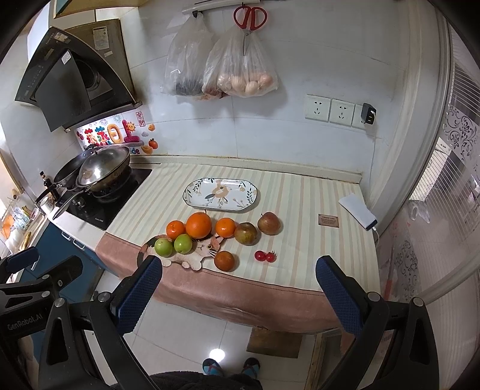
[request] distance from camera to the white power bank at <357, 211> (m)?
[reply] Roughly 0.585 m.
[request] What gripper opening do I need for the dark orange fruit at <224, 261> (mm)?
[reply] Roughly 59 mm.
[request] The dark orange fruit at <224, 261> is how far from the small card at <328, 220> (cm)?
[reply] Roughly 37.5 cm.
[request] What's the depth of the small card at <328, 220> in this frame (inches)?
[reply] Roughly 23.0 in.
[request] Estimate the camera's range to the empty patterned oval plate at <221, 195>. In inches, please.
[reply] Roughly 27.6 in.
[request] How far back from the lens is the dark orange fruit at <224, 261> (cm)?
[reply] Roughly 47.1 cm.
